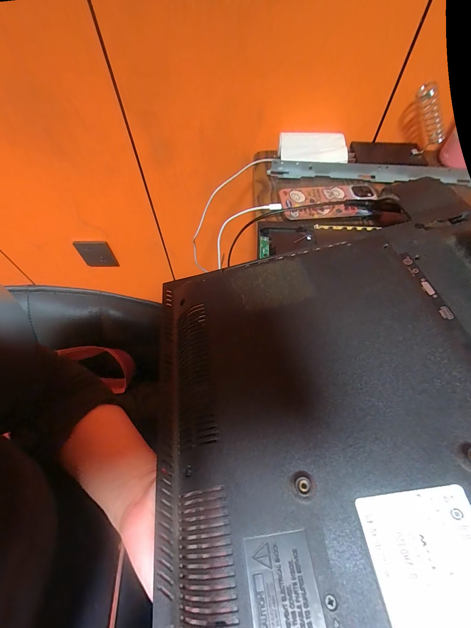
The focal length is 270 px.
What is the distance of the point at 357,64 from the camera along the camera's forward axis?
1.518ft

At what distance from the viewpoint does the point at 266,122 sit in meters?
0.470

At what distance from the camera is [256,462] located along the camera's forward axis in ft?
0.582

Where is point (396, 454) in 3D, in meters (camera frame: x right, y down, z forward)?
(0.099, 0.087, 0.166)

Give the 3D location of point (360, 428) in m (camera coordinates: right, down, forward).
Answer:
(0.082, 0.075, 0.177)

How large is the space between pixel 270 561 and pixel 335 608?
0.036 m

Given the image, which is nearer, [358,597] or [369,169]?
[358,597]

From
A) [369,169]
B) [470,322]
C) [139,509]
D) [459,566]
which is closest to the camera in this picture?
[459,566]

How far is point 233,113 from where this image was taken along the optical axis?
410 millimetres

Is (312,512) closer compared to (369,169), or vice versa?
(312,512)

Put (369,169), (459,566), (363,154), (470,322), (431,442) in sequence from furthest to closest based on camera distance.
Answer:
(363,154), (369,169), (470,322), (431,442), (459,566)

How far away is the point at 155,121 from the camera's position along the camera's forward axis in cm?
41.6

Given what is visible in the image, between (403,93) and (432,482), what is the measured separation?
1.658 ft

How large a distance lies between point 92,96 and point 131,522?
18.89 inches

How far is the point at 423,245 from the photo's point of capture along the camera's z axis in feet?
0.876

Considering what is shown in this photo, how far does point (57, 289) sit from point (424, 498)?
1.778 feet

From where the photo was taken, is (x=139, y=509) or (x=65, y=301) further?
(x=65, y=301)

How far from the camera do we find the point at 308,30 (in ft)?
1.224

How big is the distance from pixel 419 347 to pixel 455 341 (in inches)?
1.55

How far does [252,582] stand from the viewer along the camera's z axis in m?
0.146

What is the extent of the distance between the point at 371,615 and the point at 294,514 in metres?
0.051

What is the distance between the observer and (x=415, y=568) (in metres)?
0.138

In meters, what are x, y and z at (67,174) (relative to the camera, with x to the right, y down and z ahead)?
(-0.377, -0.314, 0.607)
